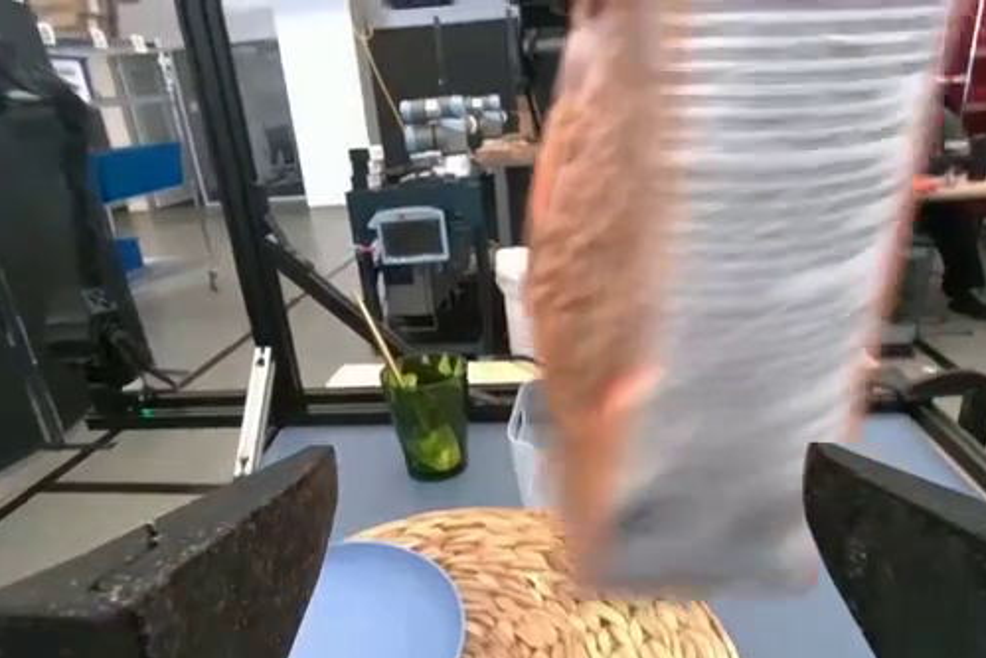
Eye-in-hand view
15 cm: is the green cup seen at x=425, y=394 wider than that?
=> no
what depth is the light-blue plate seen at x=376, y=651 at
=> 42.3 cm
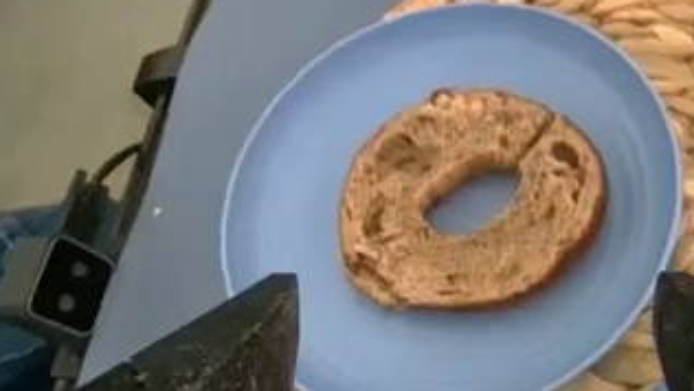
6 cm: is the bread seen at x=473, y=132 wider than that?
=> yes
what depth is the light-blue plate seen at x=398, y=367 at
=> 28.2 cm
